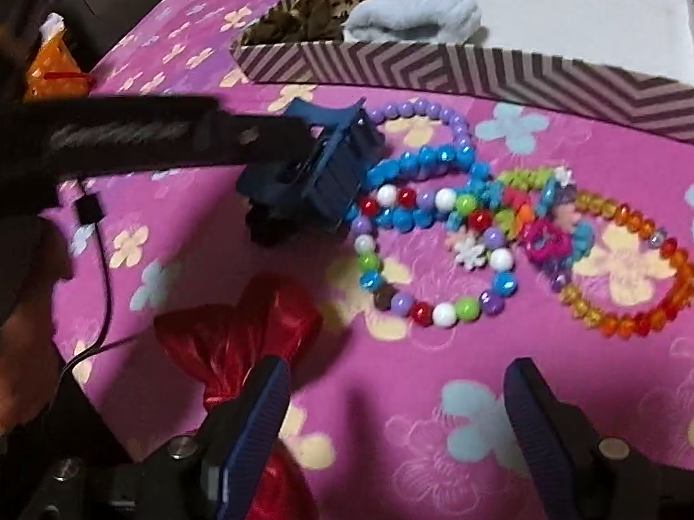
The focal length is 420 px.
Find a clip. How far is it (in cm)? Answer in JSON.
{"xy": [316, 177], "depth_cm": 17.9}
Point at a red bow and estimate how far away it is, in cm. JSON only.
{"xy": [233, 335], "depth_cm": 16.1}
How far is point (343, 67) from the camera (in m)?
0.25
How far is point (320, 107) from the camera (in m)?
0.21
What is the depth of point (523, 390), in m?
0.10
